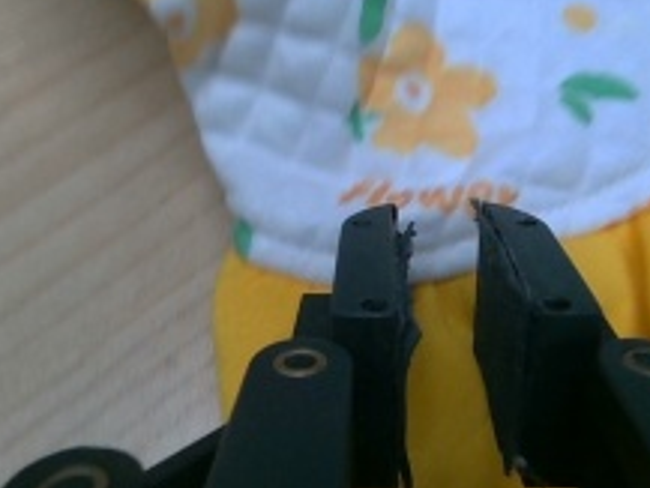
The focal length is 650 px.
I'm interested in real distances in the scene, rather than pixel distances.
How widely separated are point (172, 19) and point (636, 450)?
90mm

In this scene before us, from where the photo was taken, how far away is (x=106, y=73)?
14.5 cm

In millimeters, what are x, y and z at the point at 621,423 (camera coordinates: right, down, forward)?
(29, 18, 63)

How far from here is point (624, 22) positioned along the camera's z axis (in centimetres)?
12.5

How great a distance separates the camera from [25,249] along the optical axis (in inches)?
5.08

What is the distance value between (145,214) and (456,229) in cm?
6.3

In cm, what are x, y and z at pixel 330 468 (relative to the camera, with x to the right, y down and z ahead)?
(0.1, 1.9, 5.7)

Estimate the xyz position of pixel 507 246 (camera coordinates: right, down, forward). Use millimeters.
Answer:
(24, 0, 84)

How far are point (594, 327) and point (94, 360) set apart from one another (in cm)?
8.7

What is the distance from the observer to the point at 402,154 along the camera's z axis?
0.360 feet

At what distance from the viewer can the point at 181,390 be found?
0.383 ft

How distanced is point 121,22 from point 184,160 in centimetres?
4.1

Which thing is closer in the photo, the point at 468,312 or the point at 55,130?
the point at 468,312

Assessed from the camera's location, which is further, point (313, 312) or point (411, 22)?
point (411, 22)

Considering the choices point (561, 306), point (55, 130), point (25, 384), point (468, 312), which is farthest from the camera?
point (55, 130)

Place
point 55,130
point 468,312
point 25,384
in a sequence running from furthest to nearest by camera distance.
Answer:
point 55,130
point 25,384
point 468,312

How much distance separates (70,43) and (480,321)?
113 millimetres

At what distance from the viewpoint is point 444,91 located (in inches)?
4.56

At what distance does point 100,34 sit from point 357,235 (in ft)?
0.306

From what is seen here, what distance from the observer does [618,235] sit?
0.103 meters

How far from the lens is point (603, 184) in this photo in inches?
4.19

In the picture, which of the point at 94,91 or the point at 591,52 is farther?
the point at 94,91

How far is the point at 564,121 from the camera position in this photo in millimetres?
112
